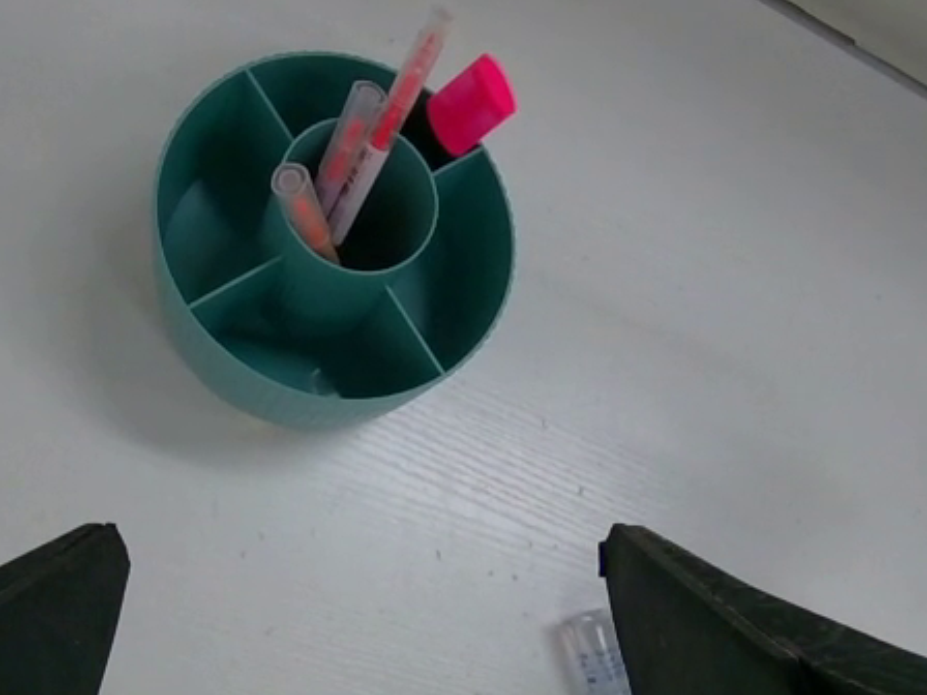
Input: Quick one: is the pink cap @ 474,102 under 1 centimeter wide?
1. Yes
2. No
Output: 2. No
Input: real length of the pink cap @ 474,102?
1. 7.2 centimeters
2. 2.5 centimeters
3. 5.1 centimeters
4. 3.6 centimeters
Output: 4. 3.6 centimeters
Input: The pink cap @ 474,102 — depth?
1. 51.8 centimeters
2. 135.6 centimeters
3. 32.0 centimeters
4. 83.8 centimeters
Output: 3. 32.0 centimeters
